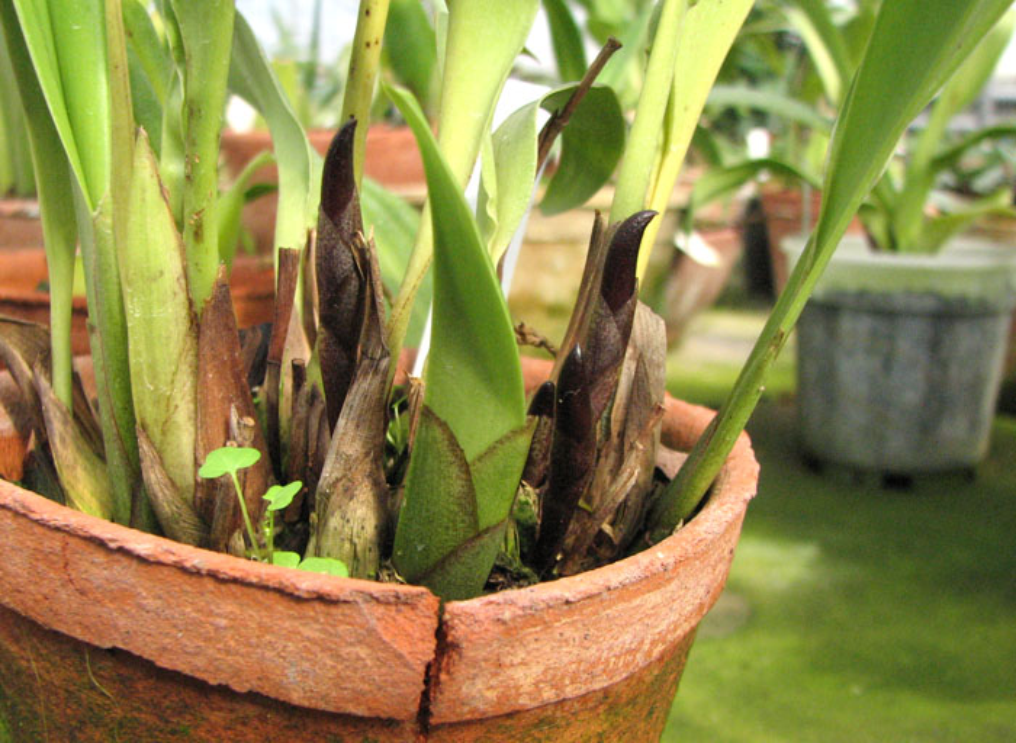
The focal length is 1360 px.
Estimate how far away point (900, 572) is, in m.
0.692
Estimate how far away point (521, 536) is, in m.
0.420
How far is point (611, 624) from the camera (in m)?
0.362
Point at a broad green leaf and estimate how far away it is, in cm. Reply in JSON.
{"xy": [459, 391], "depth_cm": 35.4}
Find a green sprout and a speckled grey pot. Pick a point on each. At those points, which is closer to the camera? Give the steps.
Green sprout: pixel (269, 521), depth ≈ 38.8 cm
Speckled grey pot: pixel (903, 357), depth ≈ 83.6 cm
Depths: 38.8 < 83.6
Closer: green sprout
